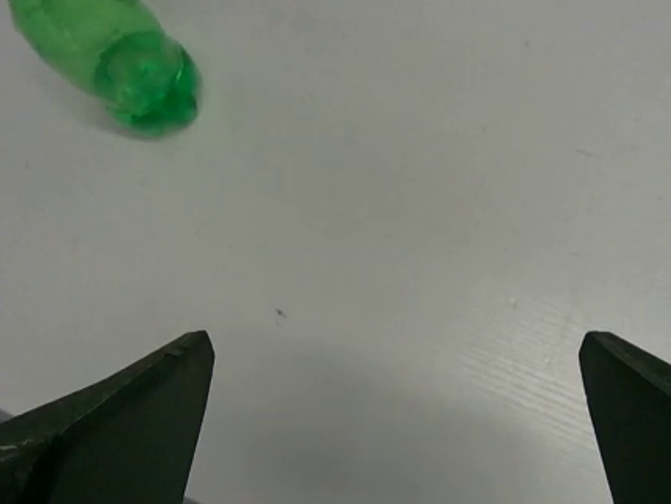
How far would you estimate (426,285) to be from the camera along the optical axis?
0.36 m

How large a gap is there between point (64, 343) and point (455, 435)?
0.803ft

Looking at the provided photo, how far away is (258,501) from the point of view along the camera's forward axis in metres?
0.35

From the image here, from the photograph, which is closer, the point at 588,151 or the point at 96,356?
the point at 588,151

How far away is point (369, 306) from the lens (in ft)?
1.19

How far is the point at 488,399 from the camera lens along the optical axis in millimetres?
336

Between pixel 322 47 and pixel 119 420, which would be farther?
pixel 322 47

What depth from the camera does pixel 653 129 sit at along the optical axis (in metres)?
0.35

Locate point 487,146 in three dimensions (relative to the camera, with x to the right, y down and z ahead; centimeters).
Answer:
(9.3, -6.5, 37.0)

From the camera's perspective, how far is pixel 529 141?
36.5cm

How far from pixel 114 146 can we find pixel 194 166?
59mm

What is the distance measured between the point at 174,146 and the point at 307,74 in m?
0.10

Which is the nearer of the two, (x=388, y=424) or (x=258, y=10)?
(x=388, y=424)

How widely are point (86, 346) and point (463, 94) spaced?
0.921 ft

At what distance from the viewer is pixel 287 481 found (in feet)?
1.15

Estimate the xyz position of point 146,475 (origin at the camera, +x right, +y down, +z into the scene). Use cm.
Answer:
(-3.4, 4.1, 11.6)

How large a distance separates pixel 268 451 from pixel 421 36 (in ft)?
0.90

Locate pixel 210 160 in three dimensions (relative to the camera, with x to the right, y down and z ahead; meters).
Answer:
(-0.080, -0.059, 0.407)

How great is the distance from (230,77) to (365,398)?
22.8 cm

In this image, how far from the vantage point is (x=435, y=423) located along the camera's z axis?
339 millimetres

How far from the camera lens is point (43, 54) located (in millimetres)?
330

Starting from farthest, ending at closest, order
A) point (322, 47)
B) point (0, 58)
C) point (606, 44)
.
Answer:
point (0, 58), point (322, 47), point (606, 44)

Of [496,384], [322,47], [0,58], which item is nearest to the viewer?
[496,384]
